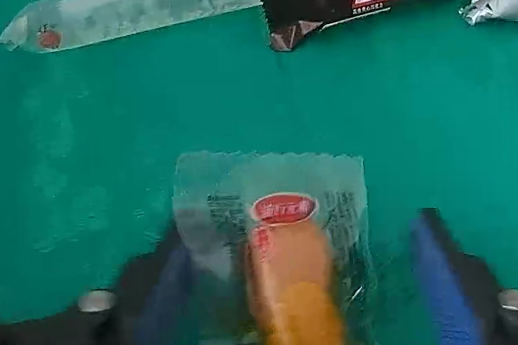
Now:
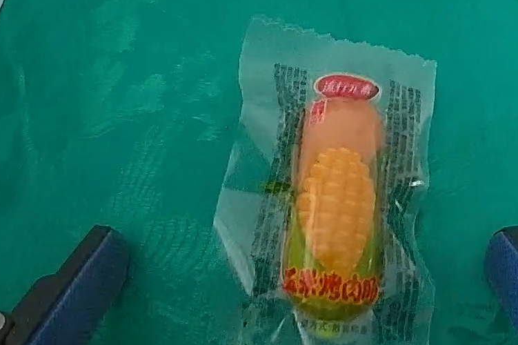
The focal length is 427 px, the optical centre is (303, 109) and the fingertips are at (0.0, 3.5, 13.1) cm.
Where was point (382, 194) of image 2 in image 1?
[341, 311]
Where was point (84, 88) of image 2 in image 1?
[26, 197]
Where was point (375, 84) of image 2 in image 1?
[311, 198]
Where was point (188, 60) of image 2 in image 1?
[130, 167]
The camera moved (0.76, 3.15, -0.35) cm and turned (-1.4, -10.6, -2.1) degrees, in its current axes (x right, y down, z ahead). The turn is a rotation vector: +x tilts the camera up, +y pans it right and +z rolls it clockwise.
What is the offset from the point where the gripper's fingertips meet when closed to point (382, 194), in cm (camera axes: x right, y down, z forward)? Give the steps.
Match in image 1: (341, 311)
Lens distortion: too large to triangulate
Depth ≈ 11.2 cm
Right of the camera = (x − centre x) × depth ÷ focal length = (382 − 303) × 11.2 ÷ 427 = 2.1 cm
Down from the camera = (y − centre y) × depth ÷ focal length = (194 − 109) × 11.2 ÷ 427 = 2.2 cm
Offset = (right, down, depth) − fingertips = (2.1, 2.2, 11.2) − (0.0, 3.5, 13.1) = (2.1, -1.3, -1.9) cm
Between the fingers? maybe
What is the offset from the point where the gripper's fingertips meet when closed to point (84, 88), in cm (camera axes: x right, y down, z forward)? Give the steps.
Match in image 1: (26, 197)
Lens distortion: too large to triangulate
Depth ≈ 14.1 cm
Right of the camera ≈ -8.0 cm
Down from the camera ≈ -0.7 cm
Offset = (right, down, depth) − fingertips = (-8.0, -0.7, 14.1) − (0.0, 3.5, 13.1) = (-8.0, -4.2, 1.0) cm
Between the fingers? no
